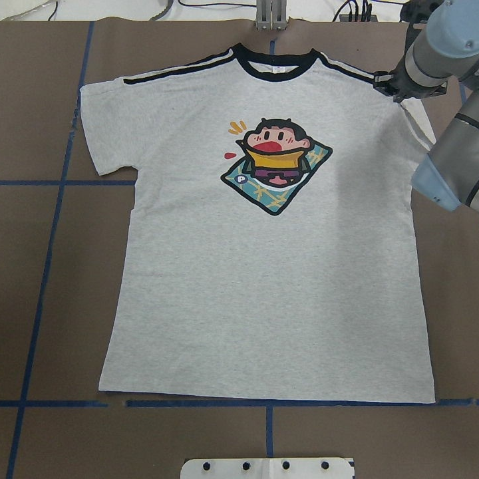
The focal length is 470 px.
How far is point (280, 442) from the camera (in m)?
0.736
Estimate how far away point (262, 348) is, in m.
0.785
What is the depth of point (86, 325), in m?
0.796
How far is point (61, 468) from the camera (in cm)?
71.9
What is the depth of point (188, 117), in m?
0.942
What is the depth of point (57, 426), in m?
0.739
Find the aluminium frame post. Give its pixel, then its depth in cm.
(271, 14), 99.2 cm
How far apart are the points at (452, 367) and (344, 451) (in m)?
0.229
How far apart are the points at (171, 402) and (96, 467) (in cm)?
14.4
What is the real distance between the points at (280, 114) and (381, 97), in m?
0.209
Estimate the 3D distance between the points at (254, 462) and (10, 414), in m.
0.397
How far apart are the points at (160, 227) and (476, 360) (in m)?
0.604
